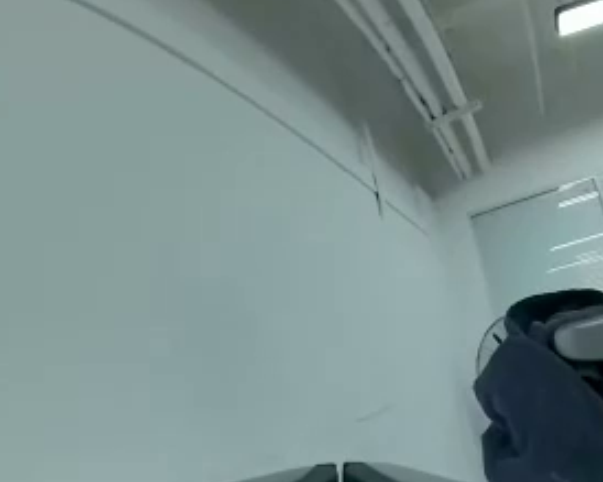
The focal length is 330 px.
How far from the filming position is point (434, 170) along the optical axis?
9.689ft

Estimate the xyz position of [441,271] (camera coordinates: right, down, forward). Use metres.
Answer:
(1.039, 0.208, 2.338)

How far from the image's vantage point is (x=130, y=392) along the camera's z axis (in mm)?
513

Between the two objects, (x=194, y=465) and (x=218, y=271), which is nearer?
(x=194, y=465)

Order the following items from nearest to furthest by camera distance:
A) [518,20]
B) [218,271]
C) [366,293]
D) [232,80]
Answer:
[218,271] → [232,80] → [366,293] → [518,20]

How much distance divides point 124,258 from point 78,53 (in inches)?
19.13

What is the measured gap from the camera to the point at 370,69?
2.57m

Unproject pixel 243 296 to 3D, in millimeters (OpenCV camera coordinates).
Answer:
(-146, 134, 812)

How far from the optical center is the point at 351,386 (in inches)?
40.18

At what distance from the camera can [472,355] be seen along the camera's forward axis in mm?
2297

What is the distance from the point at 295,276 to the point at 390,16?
1.37m

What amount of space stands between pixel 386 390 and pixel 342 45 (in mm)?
2272

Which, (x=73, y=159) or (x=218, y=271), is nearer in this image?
(x=73, y=159)

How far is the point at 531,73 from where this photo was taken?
8.316 ft

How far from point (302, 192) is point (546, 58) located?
2.91 m

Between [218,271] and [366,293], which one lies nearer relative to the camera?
[218,271]

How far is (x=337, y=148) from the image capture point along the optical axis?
157.2 cm

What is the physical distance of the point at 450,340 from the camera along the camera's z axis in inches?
80.28

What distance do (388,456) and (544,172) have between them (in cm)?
253.8

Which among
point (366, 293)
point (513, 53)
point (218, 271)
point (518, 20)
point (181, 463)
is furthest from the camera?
point (513, 53)

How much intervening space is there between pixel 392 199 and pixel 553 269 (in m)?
1.46

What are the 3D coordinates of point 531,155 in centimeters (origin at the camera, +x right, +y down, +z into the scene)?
(189.7, -79.4, 244.8)

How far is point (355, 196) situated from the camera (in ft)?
5.11
